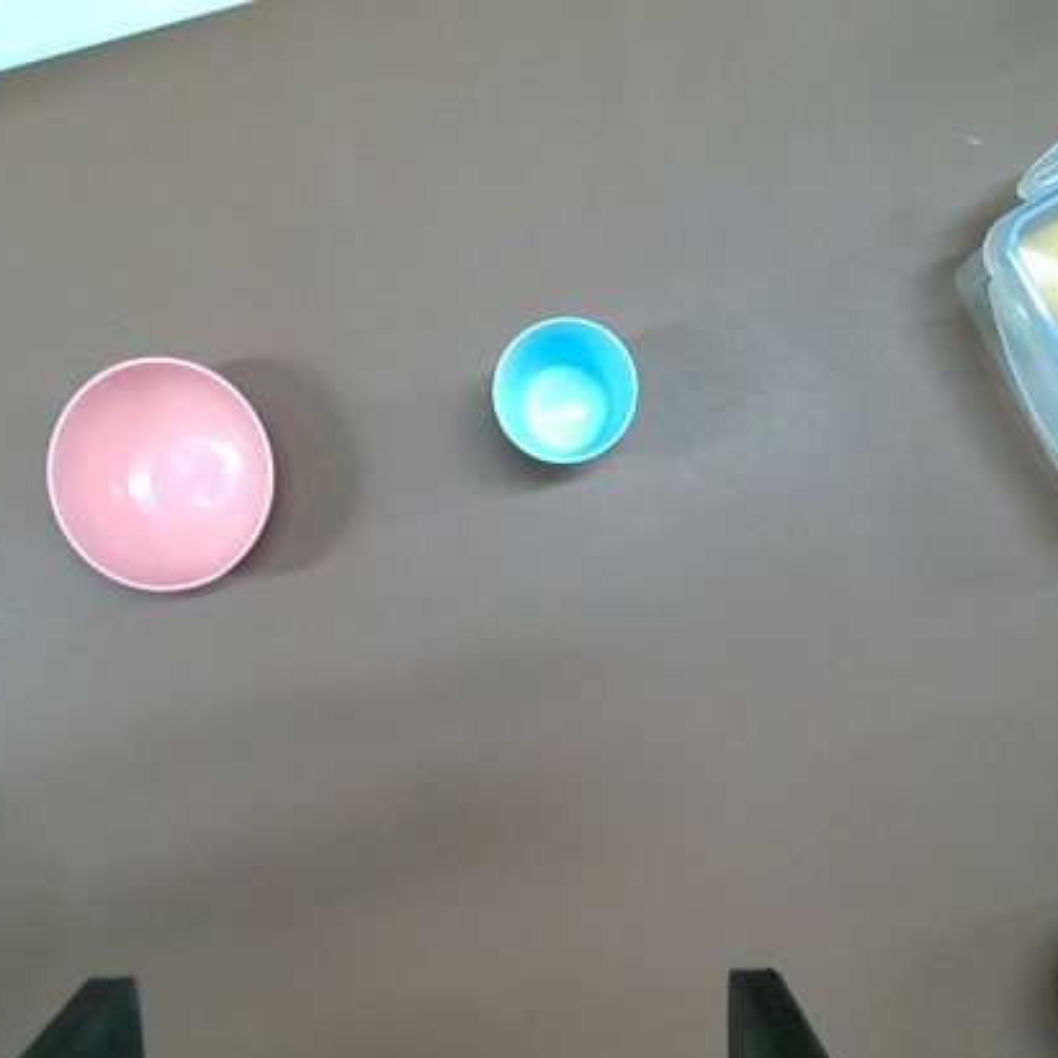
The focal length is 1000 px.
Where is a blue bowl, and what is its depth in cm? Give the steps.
Location: (565, 379)
Edge pixels: (492, 389), (637, 389)
Apparent size = 637 − 492 = 145 px
Physical size ≈ 8.0 cm
Distance from the camera = focal length × physical size ÷ apparent size = 1000 × 8.0 ÷ 145 = 55.2 cm
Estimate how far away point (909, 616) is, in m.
0.600
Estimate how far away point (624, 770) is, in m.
0.620
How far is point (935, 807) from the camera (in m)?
0.609
